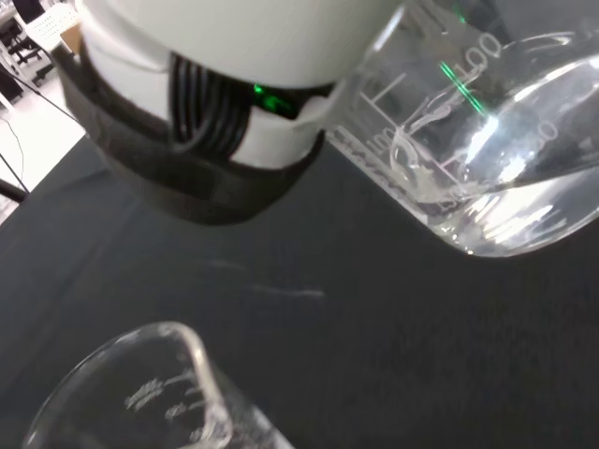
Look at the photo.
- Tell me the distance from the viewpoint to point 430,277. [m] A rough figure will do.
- about 0.31 metres
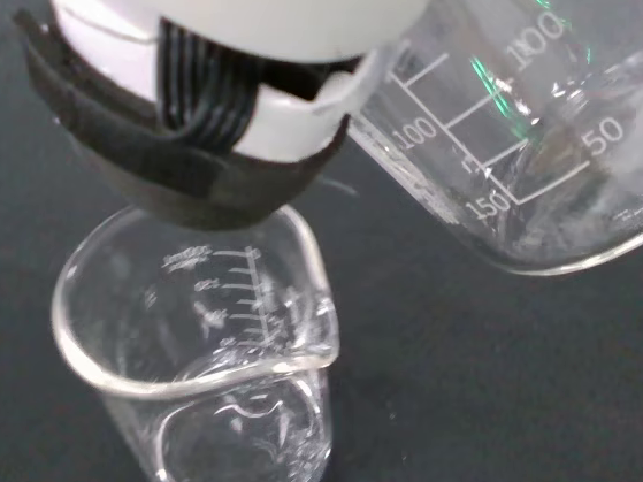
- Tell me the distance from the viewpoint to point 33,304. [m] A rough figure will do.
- about 0.31 metres
